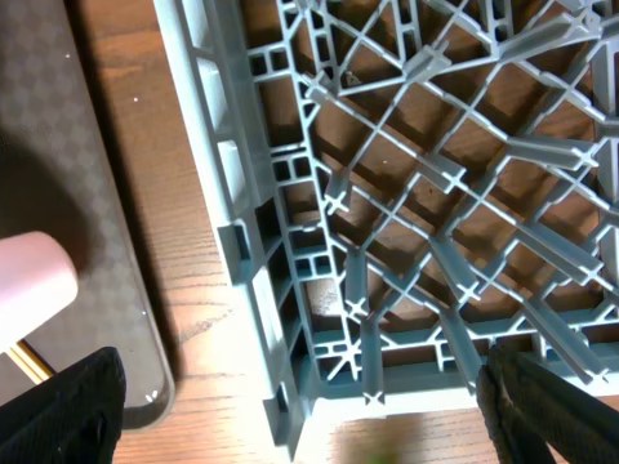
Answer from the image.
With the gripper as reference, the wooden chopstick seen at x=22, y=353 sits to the left.
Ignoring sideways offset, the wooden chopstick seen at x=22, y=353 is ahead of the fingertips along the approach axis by 20.4 cm.
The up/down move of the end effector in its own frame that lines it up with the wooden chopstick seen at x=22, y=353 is 17.1 cm down.
